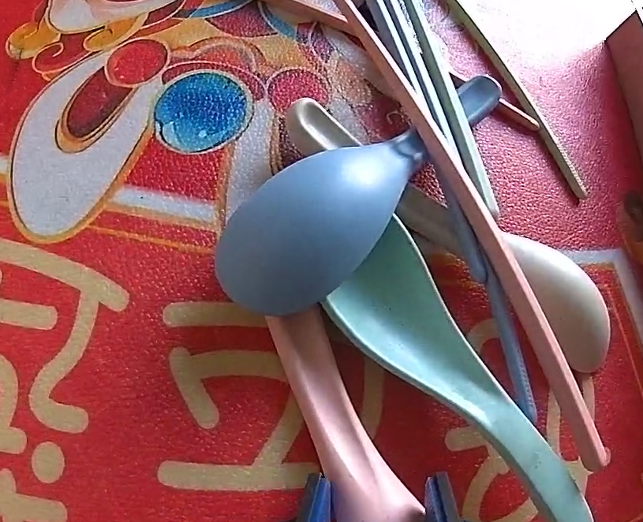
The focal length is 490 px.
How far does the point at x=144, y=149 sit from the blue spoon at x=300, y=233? 0.070 m.
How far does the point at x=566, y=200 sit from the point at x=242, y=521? 0.180 m.
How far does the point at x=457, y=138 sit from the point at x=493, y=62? 0.079 m.
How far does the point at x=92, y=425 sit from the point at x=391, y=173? 0.112 m.
